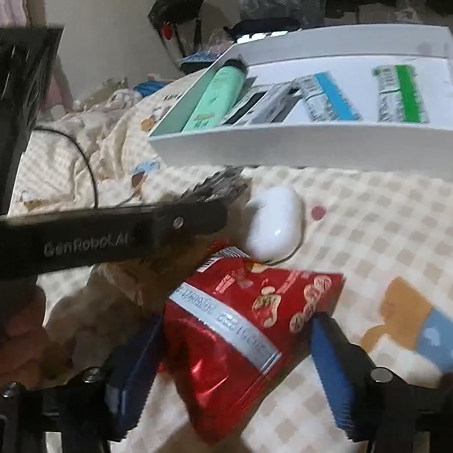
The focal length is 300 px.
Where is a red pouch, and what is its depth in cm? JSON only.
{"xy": [233, 322], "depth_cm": 9.6}
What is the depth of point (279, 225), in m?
0.158
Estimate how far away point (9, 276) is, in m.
0.075
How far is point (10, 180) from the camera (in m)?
0.095
